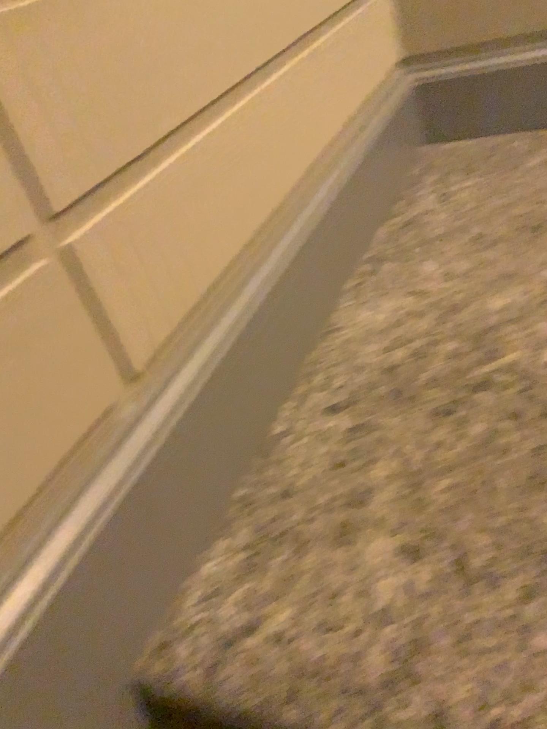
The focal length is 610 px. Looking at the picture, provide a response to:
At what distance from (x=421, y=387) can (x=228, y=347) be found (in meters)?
0.46

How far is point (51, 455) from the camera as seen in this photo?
35.3 inches

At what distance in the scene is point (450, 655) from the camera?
0.88m

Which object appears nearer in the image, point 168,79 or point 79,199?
point 79,199

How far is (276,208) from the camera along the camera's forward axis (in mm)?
1470

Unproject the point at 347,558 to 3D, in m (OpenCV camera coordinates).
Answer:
(0.13, 0.35, 1.05)

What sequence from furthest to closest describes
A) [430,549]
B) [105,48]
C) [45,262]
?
[430,549]
[105,48]
[45,262]

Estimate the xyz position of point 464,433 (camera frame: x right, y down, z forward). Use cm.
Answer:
(38, 15, 121)

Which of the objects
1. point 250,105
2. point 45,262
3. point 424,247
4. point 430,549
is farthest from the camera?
point 424,247

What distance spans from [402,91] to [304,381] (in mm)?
1404

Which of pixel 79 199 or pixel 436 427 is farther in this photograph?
pixel 436 427

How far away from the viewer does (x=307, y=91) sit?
1.61 meters

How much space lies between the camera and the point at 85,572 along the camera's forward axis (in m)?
0.89

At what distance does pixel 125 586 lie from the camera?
954 mm

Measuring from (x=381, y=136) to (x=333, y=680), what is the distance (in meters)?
1.72

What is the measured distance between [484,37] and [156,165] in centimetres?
185

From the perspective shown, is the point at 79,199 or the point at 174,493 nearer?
the point at 79,199

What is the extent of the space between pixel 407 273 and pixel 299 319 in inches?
18.2

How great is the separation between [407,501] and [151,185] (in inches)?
28.8

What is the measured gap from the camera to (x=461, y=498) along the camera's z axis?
1.09 m

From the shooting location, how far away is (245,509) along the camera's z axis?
3.96 ft

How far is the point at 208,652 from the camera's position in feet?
3.24

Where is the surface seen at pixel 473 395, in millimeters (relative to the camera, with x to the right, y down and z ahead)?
(427, 83, 1287)
